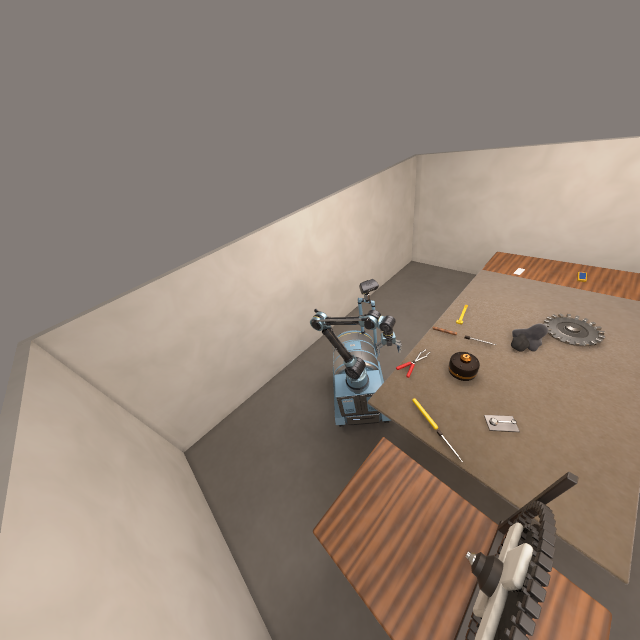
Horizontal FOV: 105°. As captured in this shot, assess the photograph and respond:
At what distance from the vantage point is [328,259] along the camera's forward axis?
3.025 m

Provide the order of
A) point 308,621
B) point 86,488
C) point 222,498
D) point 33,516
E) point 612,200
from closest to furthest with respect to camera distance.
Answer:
point 33,516
point 86,488
point 308,621
point 222,498
point 612,200

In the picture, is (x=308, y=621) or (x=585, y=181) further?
(x=585, y=181)

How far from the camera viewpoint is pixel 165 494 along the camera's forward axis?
160.2cm

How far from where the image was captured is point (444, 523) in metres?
1.210

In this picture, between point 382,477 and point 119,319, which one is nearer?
point 382,477

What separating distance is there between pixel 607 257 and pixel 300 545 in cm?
428.5

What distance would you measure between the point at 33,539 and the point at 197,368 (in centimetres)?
163.5

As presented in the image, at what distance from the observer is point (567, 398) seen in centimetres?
154.0

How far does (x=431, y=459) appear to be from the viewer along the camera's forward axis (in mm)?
2071

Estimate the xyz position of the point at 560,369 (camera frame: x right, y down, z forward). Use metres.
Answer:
(1.684, 0.347, 1.691)

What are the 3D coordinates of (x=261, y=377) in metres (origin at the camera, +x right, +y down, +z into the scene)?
(-0.715, 0.703, 2.951)

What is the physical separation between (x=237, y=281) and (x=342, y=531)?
199.9cm

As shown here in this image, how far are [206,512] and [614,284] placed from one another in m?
4.082

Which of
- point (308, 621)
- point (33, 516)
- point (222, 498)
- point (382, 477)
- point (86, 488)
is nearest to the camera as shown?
point (33, 516)

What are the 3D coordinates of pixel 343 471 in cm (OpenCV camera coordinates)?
(20.7, 133.7, 213.0)

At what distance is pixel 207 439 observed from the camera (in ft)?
8.571

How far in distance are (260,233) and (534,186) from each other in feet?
10.599

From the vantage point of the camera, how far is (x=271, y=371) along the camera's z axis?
3034 millimetres

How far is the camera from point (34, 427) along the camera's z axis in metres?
1.024

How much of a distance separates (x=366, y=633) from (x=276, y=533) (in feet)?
2.594

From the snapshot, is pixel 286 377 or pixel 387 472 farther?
pixel 286 377

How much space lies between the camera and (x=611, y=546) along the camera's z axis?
3.455ft
